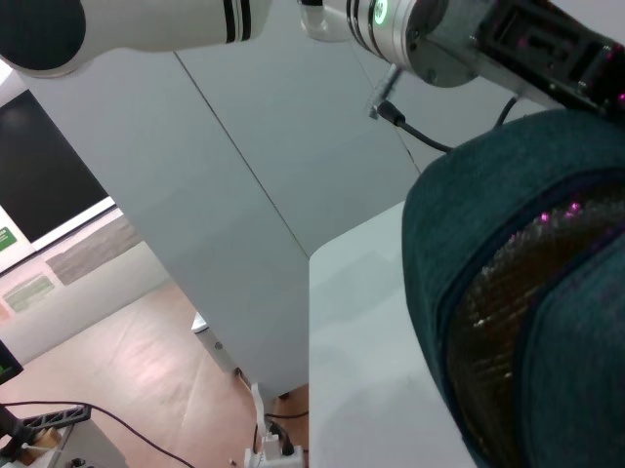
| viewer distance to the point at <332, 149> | 1.55 metres. |
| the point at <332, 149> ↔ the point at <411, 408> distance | 1.22 metres. |
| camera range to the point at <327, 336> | 0.52 metres. |
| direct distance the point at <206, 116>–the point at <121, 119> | 0.22 metres. |
